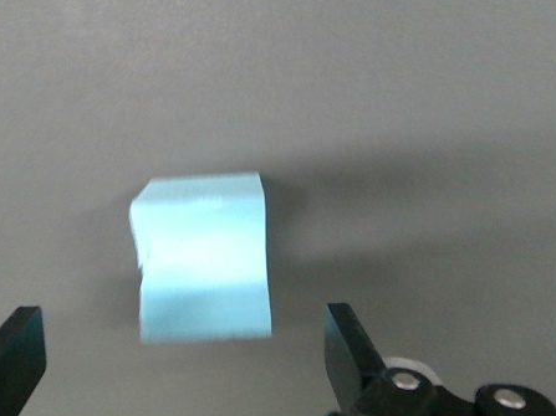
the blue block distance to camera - 21 centimeters
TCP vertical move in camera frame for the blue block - Up
